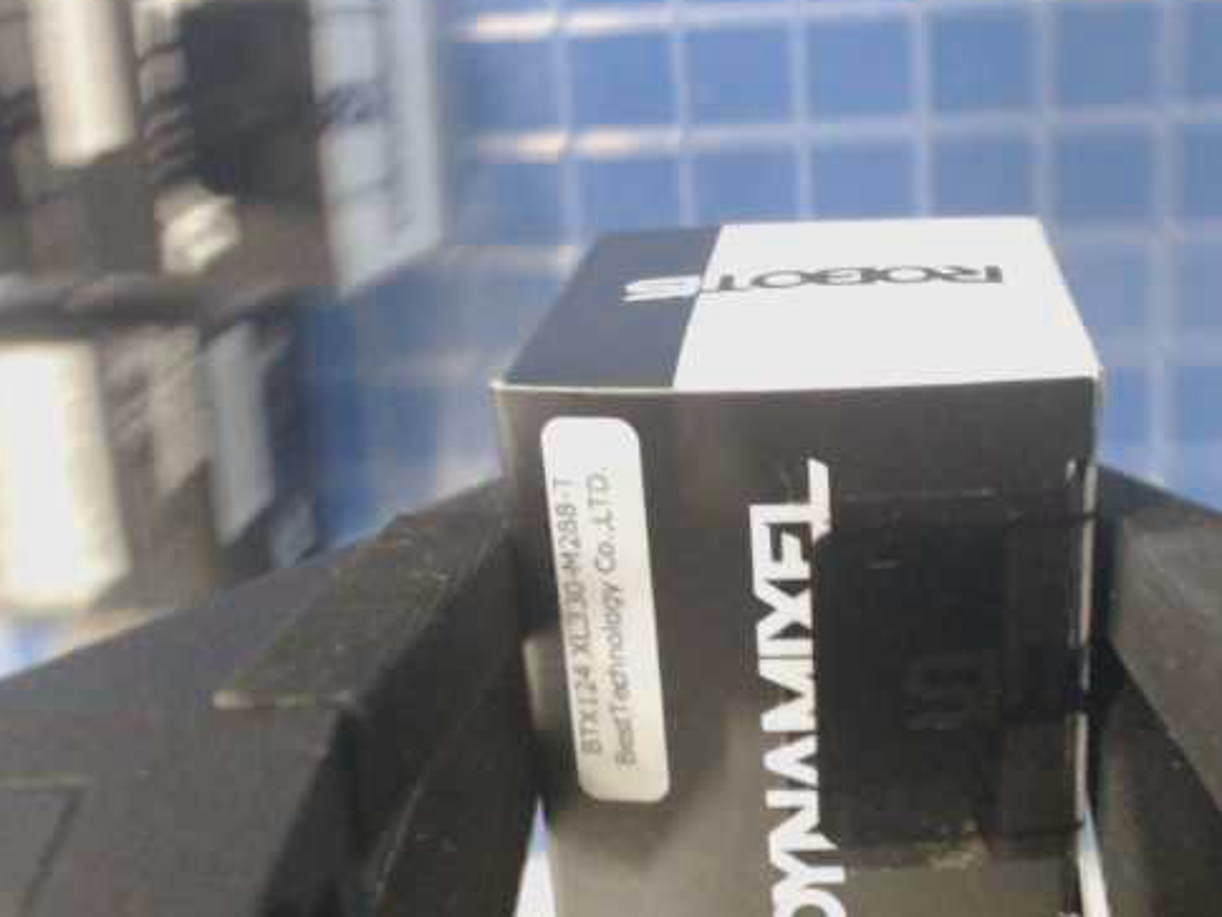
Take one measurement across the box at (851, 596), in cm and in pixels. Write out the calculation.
Physical size ≈ 4.4 cm
Endpoints: (531, 596), (1086, 596)
Apparent size = 1086 − 531 = 555 px
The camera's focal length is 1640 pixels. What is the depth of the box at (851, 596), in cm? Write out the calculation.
Distance from the camera = focal length × physical size ÷ apparent size = 1640 × 4.4 ÷ 555 = 13.0 cm
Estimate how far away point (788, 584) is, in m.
0.13
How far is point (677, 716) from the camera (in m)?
0.13
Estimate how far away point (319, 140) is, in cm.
26.5
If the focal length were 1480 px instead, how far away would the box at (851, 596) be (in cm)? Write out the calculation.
Distance from the camera = focal length × physical size ÷ apparent size = 1480 × 4.4 ÷ 555 = 11.7 cm
